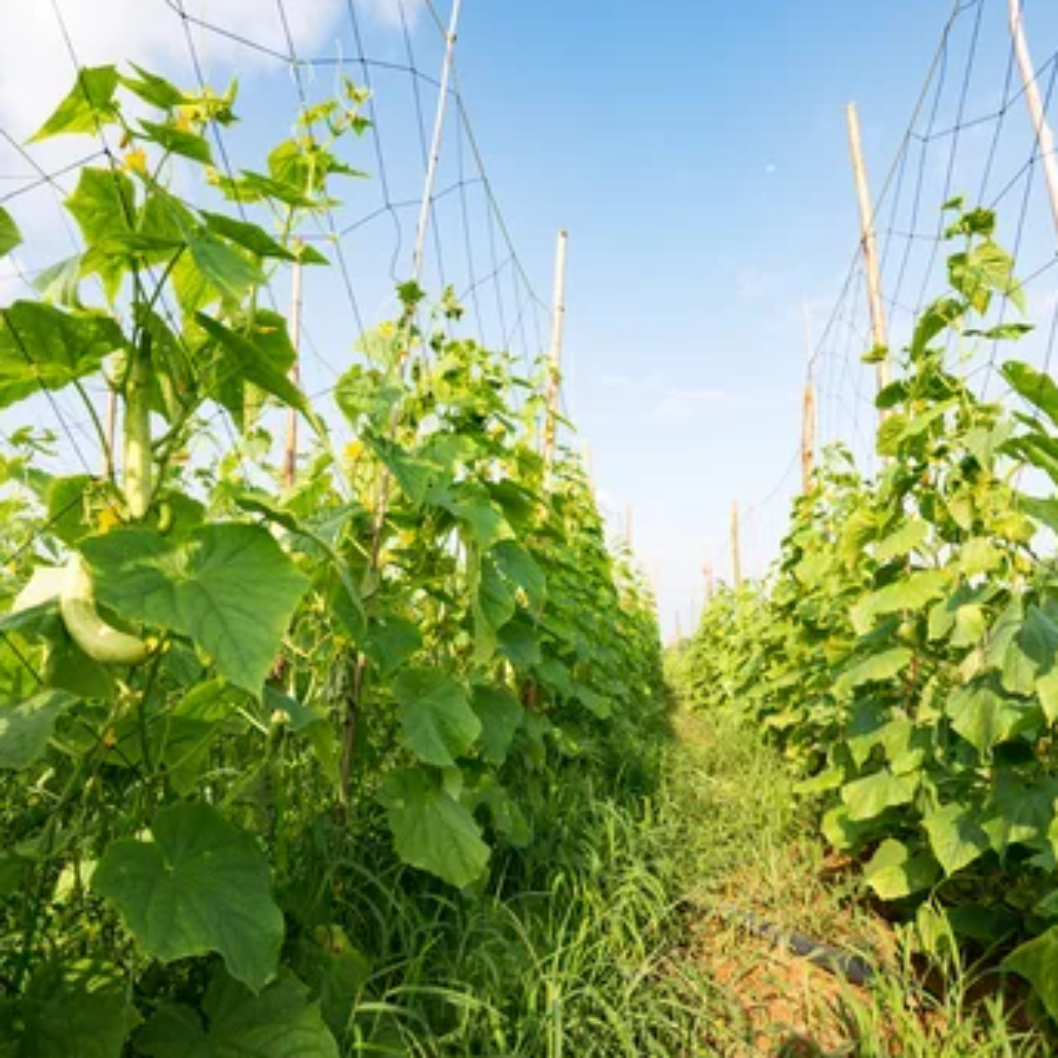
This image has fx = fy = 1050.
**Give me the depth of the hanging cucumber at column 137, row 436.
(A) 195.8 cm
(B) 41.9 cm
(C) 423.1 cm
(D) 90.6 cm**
D

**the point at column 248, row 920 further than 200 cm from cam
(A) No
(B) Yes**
A

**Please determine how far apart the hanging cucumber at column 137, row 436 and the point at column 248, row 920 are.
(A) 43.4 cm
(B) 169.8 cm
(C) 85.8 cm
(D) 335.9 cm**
A

